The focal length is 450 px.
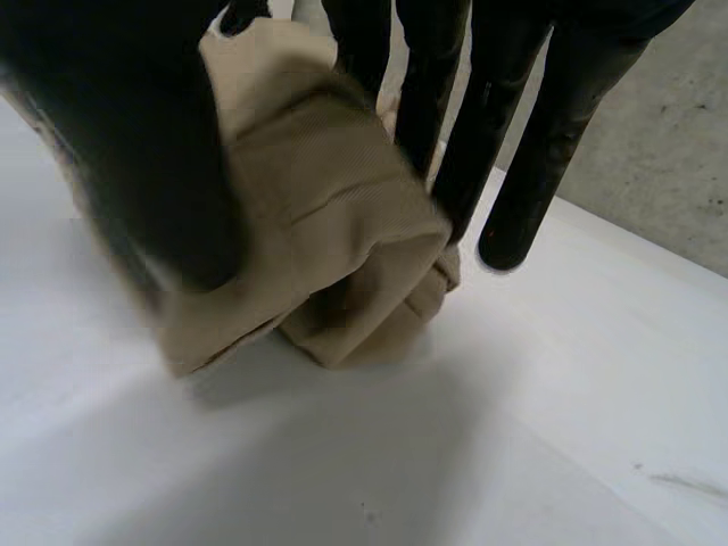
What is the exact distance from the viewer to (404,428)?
14.6 cm

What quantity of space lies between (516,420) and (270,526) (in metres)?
0.100

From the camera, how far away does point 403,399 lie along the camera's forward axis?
6.19 inches

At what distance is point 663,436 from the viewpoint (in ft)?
0.623

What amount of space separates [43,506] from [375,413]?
9.0 centimetres

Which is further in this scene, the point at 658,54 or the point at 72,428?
the point at 658,54

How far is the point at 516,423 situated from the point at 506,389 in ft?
0.060

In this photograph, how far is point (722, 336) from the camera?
333 millimetres

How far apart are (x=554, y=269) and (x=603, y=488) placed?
0.674 ft

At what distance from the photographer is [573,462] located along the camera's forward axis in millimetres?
158

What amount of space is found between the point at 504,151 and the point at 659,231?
23.8cm

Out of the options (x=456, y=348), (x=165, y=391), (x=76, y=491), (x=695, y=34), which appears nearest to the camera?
(x=76, y=491)

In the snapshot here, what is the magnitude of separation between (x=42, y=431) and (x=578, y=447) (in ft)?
0.563

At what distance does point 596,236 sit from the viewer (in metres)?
0.495

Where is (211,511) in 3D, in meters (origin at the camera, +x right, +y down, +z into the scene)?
(-0.036, 0.059, 0.108)

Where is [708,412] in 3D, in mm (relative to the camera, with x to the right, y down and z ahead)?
(173, 71, 220)

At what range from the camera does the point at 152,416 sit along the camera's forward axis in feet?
0.403

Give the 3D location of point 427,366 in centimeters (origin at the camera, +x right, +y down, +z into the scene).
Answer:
(2.7, 3.9, 17.8)

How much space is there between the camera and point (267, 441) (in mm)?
127

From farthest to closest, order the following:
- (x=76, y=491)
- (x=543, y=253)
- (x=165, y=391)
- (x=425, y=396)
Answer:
(x=543, y=253) > (x=425, y=396) > (x=165, y=391) > (x=76, y=491)

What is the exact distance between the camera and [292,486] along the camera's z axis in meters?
0.119

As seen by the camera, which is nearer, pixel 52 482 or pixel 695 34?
pixel 52 482

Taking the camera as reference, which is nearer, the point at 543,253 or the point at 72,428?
the point at 72,428
